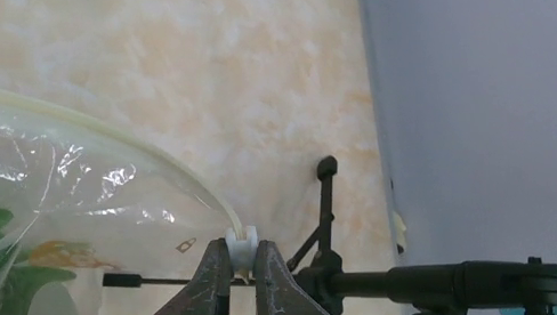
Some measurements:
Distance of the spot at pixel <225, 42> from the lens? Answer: 367 millimeters.
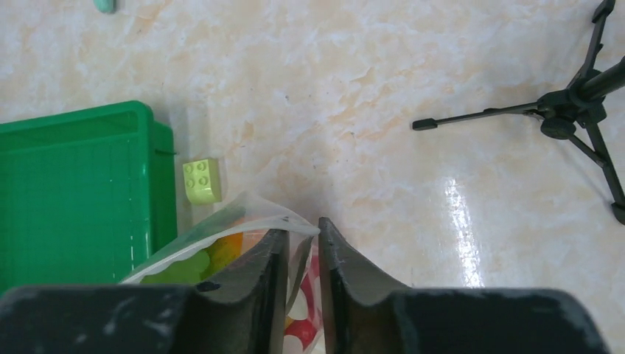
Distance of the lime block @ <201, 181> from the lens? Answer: 346 millimeters.
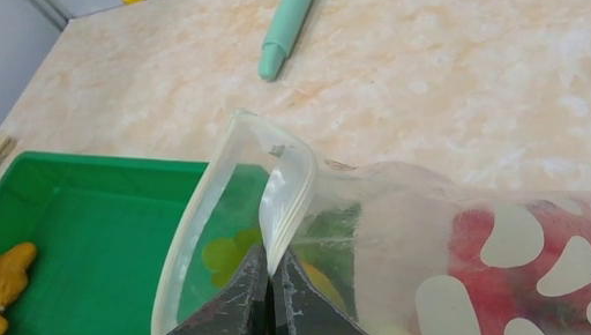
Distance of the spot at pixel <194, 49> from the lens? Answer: 671 millimeters.
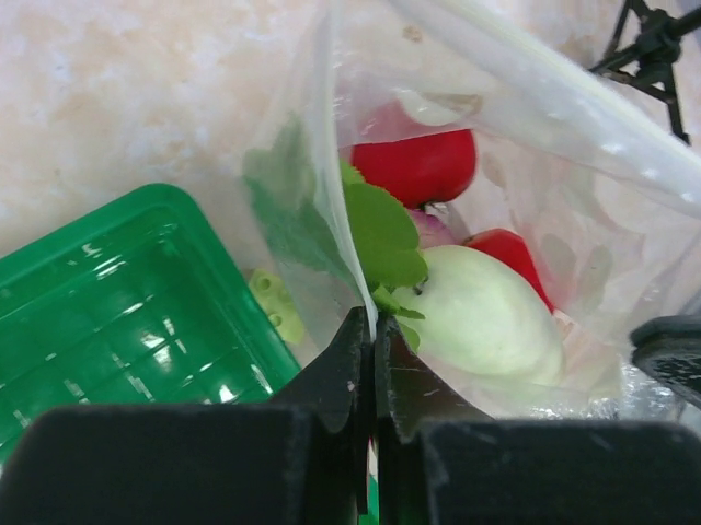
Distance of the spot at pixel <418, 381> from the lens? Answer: 89 millimeters.
